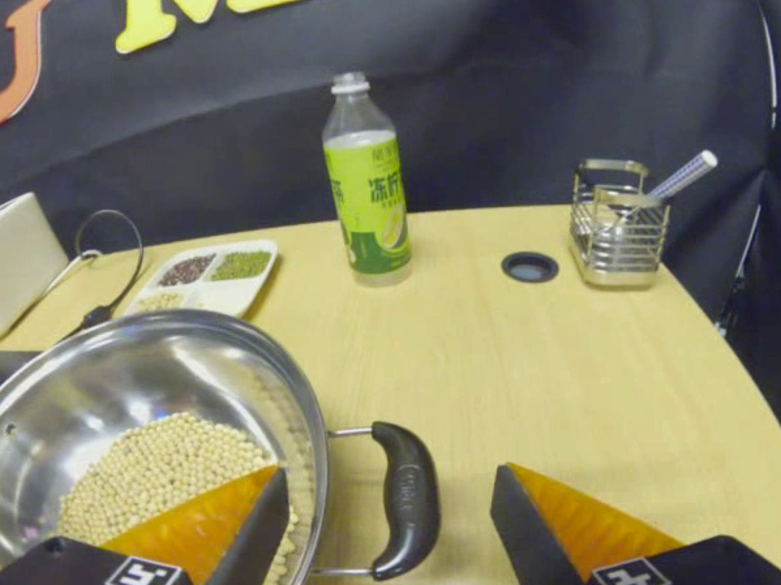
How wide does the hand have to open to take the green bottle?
Around 61 millimetres, I'd say.
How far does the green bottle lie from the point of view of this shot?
That's 323 millimetres.
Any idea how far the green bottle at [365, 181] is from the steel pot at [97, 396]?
Close to 288 millimetres.
